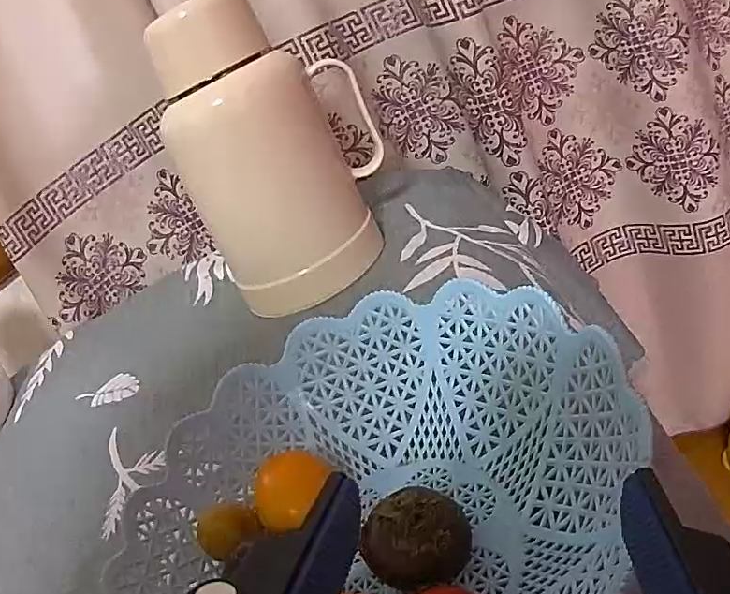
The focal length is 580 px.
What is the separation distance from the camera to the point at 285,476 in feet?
0.747

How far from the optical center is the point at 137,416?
40.7cm

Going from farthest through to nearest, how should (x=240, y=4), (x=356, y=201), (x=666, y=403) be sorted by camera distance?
(x=666, y=403) → (x=356, y=201) → (x=240, y=4)

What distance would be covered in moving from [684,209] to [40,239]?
32.82 inches

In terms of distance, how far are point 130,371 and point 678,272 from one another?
711 mm

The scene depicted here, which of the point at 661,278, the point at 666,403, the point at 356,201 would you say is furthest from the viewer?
the point at 666,403

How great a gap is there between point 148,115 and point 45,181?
0.165 m

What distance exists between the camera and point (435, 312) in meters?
0.255

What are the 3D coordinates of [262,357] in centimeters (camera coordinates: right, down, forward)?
(-7.3, 4.1, 39.9)

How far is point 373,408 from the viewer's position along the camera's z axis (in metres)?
0.268

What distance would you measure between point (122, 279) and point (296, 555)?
0.692 metres

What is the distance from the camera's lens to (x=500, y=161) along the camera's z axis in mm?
610

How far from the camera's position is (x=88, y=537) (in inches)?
12.42

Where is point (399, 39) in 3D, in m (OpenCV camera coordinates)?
(0.028, -0.297, 0.622)

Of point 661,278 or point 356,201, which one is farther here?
point 661,278

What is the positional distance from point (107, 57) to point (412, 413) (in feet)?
1.851

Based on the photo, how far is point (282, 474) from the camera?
0.751 ft

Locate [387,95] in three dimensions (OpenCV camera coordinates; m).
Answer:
(0.020, -0.237, 0.653)

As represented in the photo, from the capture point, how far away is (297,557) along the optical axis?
0.092m

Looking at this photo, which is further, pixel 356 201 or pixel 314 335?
pixel 356 201

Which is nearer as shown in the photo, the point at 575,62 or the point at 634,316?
the point at 575,62

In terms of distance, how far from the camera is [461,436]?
0.787ft

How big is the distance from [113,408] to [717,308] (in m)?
0.804
